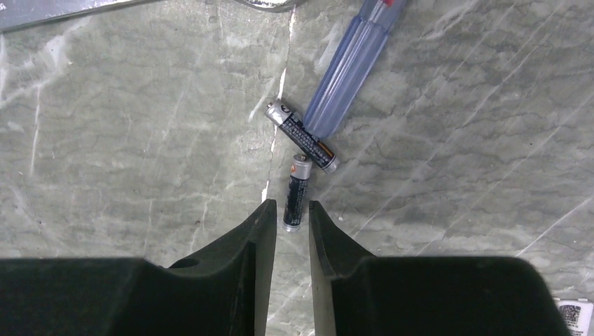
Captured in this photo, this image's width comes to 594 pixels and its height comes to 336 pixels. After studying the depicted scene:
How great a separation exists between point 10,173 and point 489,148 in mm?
267

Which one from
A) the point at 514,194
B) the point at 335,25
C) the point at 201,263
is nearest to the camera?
the point at 201,263

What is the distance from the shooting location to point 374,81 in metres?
0.135

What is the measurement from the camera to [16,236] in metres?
0.204

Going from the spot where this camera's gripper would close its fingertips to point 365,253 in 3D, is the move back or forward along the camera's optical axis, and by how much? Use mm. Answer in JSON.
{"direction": "back", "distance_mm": 66}

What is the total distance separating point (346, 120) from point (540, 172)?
9.5 centimetres

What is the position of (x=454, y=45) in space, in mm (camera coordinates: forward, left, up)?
(125, -63, 50)

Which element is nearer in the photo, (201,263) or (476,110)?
(201,263)

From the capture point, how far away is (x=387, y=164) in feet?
0.492

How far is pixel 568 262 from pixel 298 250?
145 millimetres

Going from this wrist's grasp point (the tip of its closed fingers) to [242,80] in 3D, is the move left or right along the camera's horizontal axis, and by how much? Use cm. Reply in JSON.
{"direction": "left", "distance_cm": 2.2}

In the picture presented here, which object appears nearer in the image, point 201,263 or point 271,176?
point 201,263

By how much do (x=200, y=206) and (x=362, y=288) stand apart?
0.157 meters

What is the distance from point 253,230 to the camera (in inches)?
3.92

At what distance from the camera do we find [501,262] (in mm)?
34

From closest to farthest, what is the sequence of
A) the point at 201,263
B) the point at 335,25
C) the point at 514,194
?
1. the point at 201,263
2. the point at 335,25
3. the point at 514,194

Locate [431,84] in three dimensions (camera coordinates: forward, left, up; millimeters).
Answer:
(132, -57, 36)

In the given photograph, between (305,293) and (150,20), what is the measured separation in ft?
0.564

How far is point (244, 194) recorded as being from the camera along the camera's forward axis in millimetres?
167

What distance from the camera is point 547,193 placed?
5.75 inches

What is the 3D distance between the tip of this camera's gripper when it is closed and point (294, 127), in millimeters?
38

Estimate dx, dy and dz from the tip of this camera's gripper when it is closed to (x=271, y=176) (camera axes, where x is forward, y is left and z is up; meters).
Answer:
(0.012, 0.011, 0.013)

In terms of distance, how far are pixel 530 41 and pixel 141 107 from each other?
178mm

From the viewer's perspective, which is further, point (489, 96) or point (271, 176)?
point (271, 176)

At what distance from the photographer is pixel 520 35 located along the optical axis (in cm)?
12.1

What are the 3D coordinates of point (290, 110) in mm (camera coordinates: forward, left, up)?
(141, 6, 26)

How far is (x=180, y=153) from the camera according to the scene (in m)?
0.162
